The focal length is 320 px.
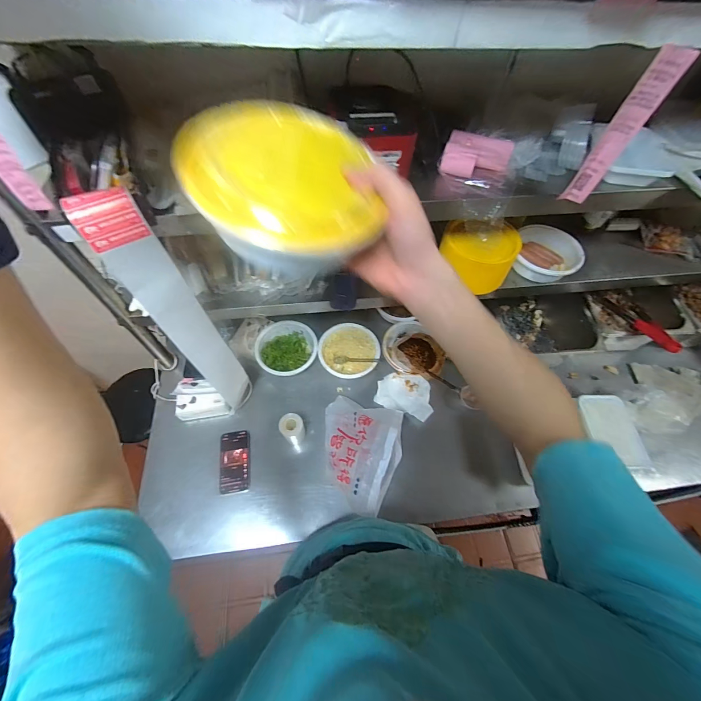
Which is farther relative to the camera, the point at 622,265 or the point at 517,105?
the point at 622,265

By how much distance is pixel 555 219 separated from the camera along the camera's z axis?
966 millimetres

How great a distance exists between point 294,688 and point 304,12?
597mm

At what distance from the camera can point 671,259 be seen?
899 millimetres

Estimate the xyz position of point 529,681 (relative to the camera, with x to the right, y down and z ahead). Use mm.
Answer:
(109, 203, 196)

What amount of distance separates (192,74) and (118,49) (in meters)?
0.114

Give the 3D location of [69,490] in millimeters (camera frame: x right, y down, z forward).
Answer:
(-219, 110, 251)

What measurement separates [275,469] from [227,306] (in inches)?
18.70

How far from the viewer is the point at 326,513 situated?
0.770 m

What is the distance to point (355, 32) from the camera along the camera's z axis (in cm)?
35.8

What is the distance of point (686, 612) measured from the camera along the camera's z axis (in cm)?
19.9

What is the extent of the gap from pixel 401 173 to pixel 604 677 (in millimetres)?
581

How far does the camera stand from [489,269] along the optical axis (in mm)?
742

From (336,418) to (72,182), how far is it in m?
0.657

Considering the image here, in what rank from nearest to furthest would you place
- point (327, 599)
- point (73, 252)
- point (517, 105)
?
point (327, 599) < point (73, 252) < point (517, 105)

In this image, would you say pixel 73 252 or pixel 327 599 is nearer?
pixel 327 599

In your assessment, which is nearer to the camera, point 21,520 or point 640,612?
point 640,612

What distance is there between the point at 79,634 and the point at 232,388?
61.5 centimetres

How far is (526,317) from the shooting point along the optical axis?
1.040 metres

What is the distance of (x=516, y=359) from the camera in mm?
333

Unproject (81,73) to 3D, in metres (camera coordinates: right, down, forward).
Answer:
(-0.453, -0.466, 0.540)

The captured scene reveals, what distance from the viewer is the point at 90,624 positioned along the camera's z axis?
0.679 feet

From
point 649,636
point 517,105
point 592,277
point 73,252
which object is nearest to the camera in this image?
point 649,636
